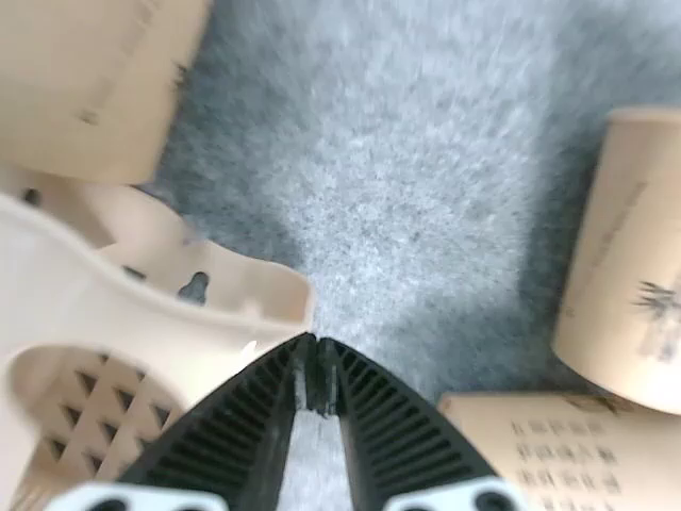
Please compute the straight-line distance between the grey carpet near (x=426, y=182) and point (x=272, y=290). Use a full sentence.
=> distance from the grey carpet near (x=426, y=182) to point (x=272, y=290) is roughly 7.4 centimetres
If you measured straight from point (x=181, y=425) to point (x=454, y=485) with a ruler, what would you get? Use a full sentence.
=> Taking depth into account, point (x=181, y=425) and point (x=454, y=485) are 5.2 centimetres apart.
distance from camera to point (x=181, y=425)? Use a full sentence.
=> The estimated depth of point (x=181, y=425) from the camera is 9.2 centimetres.
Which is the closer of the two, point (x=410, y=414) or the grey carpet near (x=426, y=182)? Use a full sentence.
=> Comparing point (x=410, y=414) with the grey carpet near (x=426, y=182), the nearer to the camera is point (x=410, y=414).
